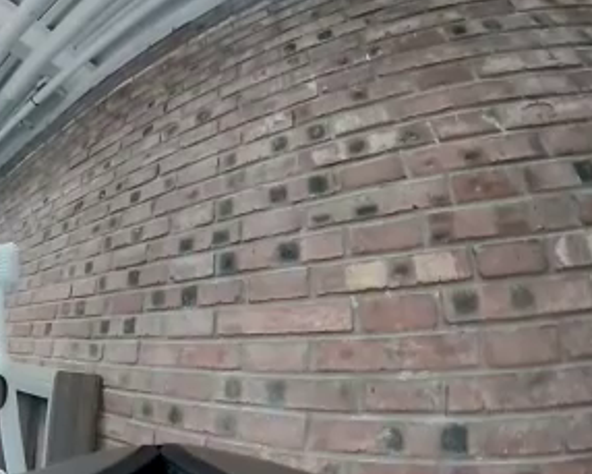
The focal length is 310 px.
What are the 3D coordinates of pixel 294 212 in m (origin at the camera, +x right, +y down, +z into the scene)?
(-0.001, -0.045, 0.606)

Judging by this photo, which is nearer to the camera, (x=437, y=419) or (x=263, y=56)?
(x=437, y=419)

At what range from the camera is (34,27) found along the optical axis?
39.61 inches

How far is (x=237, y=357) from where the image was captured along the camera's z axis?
1.701ft

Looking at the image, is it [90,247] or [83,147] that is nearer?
[90,247]

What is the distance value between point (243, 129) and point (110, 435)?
763mm

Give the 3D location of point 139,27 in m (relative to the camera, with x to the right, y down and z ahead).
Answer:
(-0.526, -0.860, 1.068)

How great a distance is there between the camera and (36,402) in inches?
21.89

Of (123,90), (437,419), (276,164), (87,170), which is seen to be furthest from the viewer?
(123,90)

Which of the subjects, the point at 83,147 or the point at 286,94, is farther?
the point at 83,147

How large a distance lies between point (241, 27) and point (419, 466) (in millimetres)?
1137

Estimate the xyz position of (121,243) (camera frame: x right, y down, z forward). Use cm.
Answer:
(-43.8, 0.4, 72.4)

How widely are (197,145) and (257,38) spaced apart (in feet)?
1.260

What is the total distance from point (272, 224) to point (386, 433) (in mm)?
393

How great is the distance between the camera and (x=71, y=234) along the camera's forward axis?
0.823 meters

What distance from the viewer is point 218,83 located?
0.848 meters

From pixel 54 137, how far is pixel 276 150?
1203 mm

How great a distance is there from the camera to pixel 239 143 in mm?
724

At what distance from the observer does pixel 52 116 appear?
1295 mm

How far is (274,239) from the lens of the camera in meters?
0.594

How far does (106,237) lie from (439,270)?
76.5cm

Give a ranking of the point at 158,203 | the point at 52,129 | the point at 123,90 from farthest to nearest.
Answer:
the point at 52,129 > the point at 123,90 > the point at 158,203

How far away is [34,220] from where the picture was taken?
96.4 centimetres
